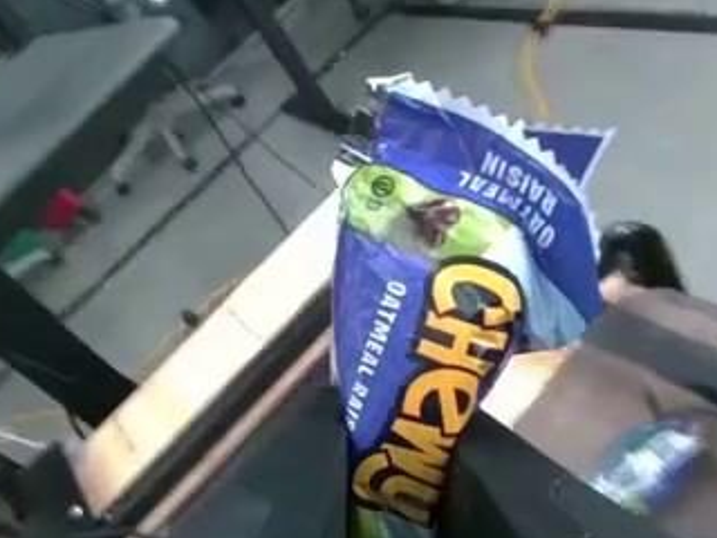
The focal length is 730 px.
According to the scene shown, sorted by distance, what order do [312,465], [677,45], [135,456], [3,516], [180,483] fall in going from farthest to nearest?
[677,45], [135,456], [180,483], [3,516], [312,465]

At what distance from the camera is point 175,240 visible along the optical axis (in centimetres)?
264.9

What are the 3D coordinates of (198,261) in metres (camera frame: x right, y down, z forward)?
(-0.554, -0.026, 2.477)

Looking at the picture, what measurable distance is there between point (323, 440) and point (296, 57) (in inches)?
101.03

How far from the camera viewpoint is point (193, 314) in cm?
224.2

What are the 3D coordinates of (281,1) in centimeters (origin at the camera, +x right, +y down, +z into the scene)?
(-36.9, -125.6, 343.3)

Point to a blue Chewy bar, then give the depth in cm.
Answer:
(444,332), 8.3 cm

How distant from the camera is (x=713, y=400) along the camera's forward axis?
36.2 centimetres

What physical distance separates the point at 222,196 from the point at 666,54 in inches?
60.03

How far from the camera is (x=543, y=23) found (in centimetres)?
234.0

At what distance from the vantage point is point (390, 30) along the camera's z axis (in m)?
2.862

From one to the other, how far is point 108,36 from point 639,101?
4.586 feet

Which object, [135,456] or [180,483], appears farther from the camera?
[135,456]

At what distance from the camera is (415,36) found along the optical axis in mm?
2732

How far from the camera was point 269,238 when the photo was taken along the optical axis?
91.67 inches

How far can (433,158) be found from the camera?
9.1cm

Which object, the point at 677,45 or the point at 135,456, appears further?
the point at 677,45

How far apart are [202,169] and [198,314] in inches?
35.26
